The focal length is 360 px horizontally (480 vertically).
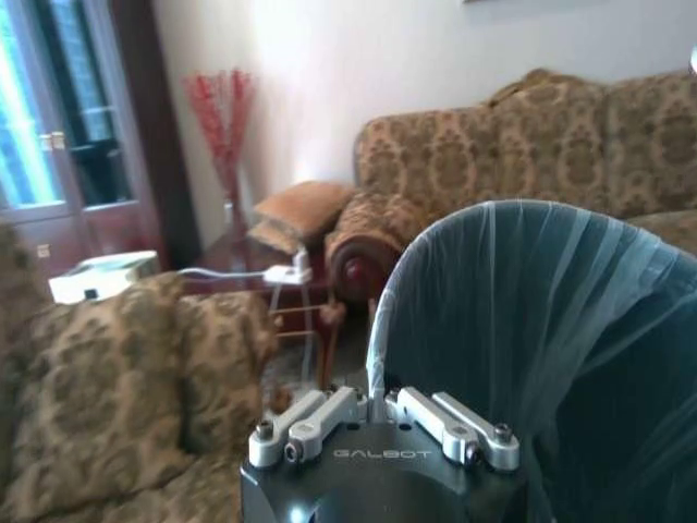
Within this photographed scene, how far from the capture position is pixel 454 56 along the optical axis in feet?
6.85

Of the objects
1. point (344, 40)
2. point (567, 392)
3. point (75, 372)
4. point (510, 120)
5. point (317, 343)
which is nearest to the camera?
point (567, 392)

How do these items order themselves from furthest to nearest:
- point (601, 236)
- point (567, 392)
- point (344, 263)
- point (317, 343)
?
point (317, 343), point (344, 263), point (567, 392), point (601, 236)

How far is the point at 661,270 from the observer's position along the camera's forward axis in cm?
21.9

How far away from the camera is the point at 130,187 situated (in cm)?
201.8

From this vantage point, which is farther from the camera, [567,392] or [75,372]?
[75,372]

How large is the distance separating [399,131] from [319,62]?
0.62 meters

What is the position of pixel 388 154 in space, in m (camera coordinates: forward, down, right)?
(1.942, -0.449, 0.194)

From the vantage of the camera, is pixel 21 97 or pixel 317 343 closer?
pixel 317 343

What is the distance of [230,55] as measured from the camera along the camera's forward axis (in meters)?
2.18

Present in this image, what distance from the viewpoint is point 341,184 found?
2.10m

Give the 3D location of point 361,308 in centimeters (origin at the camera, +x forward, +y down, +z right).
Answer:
(155.2, 14.8, 3.6)

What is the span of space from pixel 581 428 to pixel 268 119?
7.408ft

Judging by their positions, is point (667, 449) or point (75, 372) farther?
point (75, 372)

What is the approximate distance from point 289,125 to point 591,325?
2.20 metres

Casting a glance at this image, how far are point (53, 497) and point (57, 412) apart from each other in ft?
0.48

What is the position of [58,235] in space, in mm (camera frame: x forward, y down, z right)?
(2088, -121, -1743)

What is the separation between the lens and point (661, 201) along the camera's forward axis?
1.82 m

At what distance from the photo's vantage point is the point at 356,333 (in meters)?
1.62

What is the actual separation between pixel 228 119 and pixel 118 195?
27.83 inches

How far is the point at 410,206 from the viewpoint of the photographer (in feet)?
5.47

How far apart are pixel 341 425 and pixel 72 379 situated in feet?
3.39

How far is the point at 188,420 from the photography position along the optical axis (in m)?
0.97
